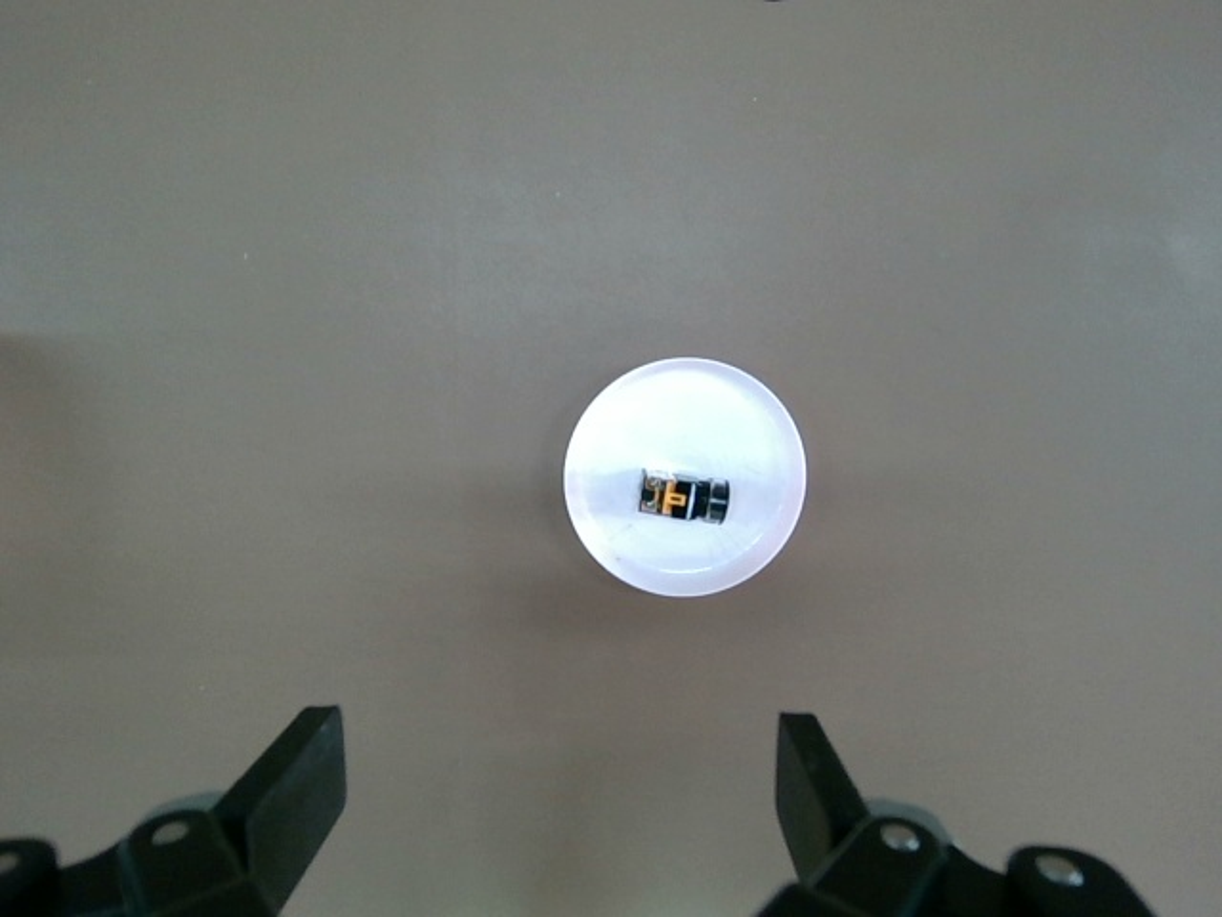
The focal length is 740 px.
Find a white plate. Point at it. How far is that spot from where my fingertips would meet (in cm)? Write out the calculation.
Where the fingertips would meet: at (566, 730), depth ≈ 16.4 cm
White plate: at (697, 419), depth ≈ 57.6 cm
Forward = object depth - fingertip depth = 57.6 - 16.4 = 41.2 cm
Right of the fingertips ≈ 7.5 cm
Down from the fingertips ≈ -9.3 cm
Straight-line distance = sqrt(forward^2 + right^2 + down^2) = sqrt(41.2^2 + 7.5^2 + (-9.3)^2) = 42.9 cm
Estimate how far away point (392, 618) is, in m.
0.595
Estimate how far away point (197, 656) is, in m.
0.597
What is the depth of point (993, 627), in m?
0.601
